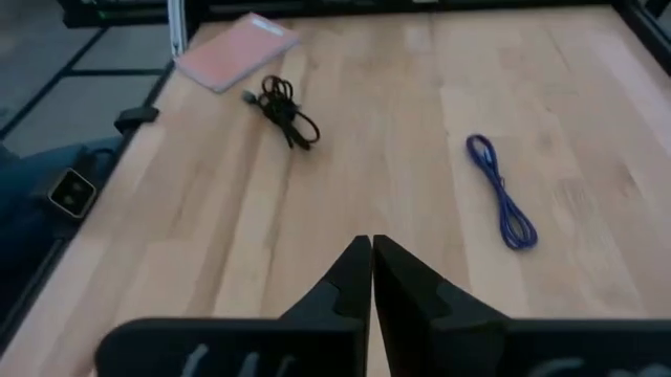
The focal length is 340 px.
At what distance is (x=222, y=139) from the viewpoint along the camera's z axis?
17.59 inches

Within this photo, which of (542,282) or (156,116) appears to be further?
(156,116)

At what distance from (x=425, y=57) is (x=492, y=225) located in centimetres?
29.8

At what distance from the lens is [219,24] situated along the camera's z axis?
2.070ft

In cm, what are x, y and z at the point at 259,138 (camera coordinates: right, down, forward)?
(-10.1, -6.6, 44.1)

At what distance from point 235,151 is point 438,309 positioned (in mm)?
405

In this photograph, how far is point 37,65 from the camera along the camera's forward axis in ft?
7.261

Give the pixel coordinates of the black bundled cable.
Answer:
(285, 113)

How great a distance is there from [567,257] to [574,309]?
0.050 metres

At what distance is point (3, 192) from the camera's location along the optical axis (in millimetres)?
593

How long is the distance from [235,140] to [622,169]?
0.452m

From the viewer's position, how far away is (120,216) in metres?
0.385

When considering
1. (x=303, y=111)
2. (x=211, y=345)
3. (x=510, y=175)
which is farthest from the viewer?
(x=303, y=111)

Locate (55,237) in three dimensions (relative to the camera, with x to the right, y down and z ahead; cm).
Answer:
(-31.2, 5.3, 37.1)

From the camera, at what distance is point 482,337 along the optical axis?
41 mm

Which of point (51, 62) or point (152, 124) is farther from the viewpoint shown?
point (51, 62)

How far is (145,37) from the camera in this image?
2.359 m

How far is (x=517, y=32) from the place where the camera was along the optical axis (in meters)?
0.534
